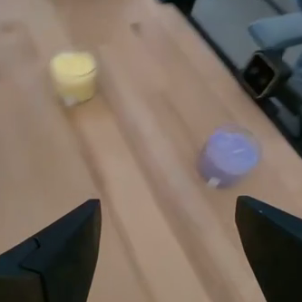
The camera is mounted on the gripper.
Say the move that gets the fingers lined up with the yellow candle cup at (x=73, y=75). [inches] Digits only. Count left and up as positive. (+3.1, +1.2)
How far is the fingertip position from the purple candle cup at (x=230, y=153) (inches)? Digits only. 7.4
